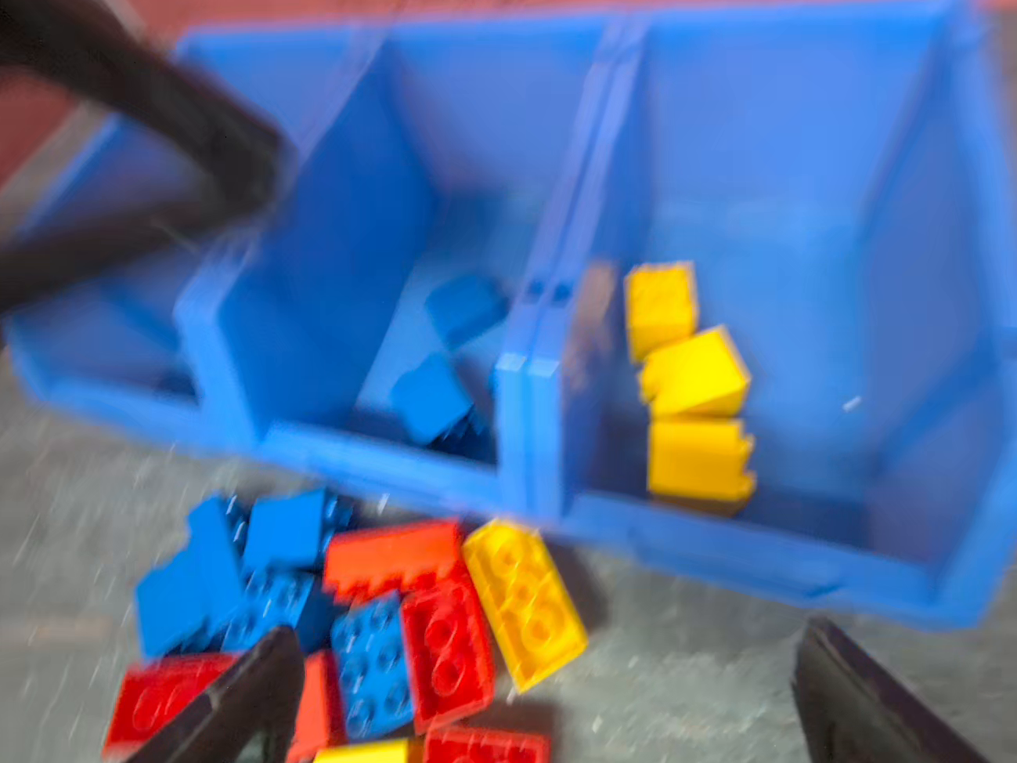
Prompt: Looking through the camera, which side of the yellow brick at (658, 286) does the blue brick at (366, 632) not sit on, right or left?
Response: right

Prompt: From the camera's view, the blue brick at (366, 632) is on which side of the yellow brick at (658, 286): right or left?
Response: left

